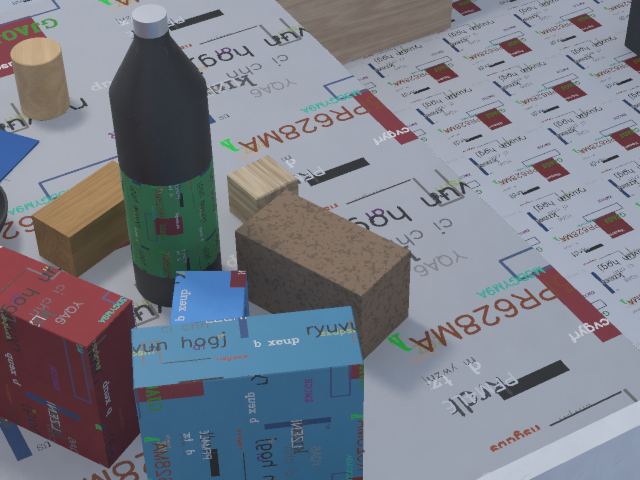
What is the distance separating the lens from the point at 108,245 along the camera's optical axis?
139.7cm

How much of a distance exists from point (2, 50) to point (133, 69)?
56.4 cm

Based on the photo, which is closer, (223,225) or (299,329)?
(299,329)

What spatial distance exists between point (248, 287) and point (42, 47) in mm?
425

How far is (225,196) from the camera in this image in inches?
57.98

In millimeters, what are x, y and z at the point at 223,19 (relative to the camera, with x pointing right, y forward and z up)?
(-123, 1739, 282)

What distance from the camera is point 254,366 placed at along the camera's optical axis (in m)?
0.993

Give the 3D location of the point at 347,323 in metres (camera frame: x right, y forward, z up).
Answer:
(0.021, 1.024, -0.063)

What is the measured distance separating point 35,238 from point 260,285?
26.6 centimetres

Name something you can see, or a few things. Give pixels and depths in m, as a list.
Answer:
- block (83,222): 1.359 m
- box (324,267): 1.256 m

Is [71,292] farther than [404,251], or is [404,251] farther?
[404,251]

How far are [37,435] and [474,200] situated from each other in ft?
1.739

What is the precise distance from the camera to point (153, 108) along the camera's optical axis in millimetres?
1189

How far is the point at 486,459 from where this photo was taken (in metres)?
1.196

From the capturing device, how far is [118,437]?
1189 millimetres

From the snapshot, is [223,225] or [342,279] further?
[223,225]

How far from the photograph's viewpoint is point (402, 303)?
51.41 inches

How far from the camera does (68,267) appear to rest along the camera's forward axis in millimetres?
1377
